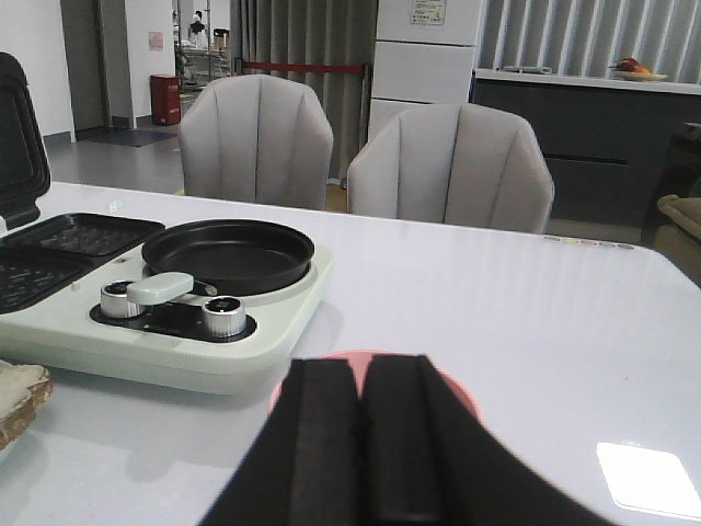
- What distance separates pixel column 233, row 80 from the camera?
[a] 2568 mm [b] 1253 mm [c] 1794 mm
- c
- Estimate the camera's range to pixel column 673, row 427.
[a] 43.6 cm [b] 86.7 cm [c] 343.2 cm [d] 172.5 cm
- a
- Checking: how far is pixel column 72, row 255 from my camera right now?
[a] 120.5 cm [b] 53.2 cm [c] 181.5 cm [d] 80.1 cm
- b
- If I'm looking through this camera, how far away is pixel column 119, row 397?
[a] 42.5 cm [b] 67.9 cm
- a
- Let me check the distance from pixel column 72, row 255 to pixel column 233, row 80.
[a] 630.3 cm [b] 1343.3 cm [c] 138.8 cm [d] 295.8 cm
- c
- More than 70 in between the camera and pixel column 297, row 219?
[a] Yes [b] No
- b
